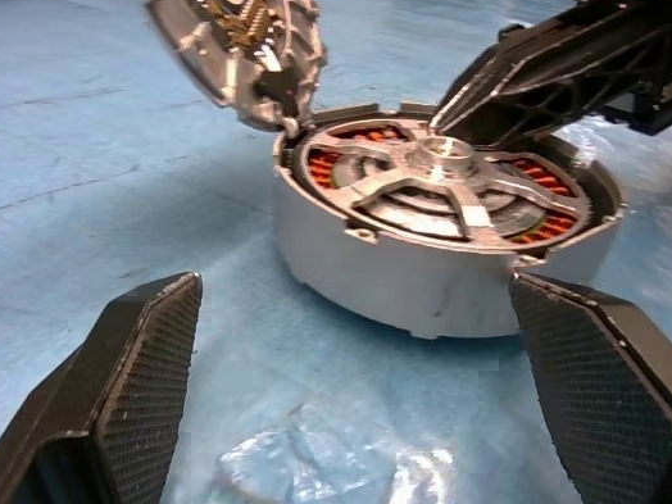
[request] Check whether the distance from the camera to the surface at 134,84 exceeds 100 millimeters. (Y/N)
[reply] Y
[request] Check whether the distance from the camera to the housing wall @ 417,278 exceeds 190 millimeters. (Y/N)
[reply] N
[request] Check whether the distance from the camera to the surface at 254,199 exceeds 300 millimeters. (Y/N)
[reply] N
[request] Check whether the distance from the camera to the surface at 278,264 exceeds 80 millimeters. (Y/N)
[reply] Y
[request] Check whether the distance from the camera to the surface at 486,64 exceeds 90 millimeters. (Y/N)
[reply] Y
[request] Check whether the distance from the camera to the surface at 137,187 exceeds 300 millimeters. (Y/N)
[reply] N
